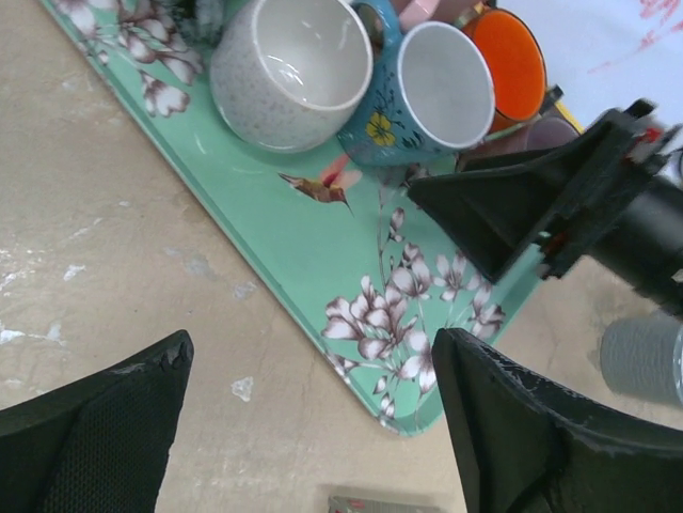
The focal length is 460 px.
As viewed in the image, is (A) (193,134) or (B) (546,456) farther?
(A) (193,134)

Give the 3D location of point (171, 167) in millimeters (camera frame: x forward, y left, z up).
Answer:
(309, 114, 60)

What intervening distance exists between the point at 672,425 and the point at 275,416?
1.864 ft

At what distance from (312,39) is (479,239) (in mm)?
162

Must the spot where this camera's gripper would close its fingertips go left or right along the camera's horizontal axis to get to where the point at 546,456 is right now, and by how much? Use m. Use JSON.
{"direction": "right", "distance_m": 0.042}

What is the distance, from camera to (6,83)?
0.877ft

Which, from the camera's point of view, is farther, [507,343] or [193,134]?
[507,343]

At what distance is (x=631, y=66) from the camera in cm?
45.7

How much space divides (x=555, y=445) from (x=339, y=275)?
289 mm

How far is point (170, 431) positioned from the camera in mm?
130

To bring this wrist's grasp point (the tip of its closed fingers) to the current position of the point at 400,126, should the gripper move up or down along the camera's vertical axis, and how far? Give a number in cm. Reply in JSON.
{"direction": "up", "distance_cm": 10.7}

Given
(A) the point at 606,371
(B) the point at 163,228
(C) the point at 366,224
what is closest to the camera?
(B) the point at 163,228

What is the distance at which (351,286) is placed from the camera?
14.44 inches

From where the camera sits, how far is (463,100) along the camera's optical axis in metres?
0.32

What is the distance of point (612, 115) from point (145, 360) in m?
0.20

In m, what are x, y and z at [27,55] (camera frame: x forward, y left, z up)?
(0.273, 0.187, 0.120)

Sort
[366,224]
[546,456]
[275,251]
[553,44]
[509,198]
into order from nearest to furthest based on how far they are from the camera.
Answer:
1. [546,456]
2. [509,198]
3. [275,251]
4. [366,224]
5. [553,44]

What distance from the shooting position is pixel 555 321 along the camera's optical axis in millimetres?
494

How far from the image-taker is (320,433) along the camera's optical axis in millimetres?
349

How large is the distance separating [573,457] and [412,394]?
33.0 centimetres

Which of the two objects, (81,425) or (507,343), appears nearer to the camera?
(81,425)

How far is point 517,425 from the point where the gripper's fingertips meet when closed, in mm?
70

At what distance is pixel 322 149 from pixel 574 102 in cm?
29.9

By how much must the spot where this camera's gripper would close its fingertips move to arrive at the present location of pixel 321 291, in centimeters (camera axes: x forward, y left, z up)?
(20.6, 0.9, 0.0)

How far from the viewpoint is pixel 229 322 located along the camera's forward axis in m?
0.32

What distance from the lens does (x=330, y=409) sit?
0.35 metres

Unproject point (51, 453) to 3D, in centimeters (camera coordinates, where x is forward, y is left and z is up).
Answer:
(7.7, 4.9, -3.3)
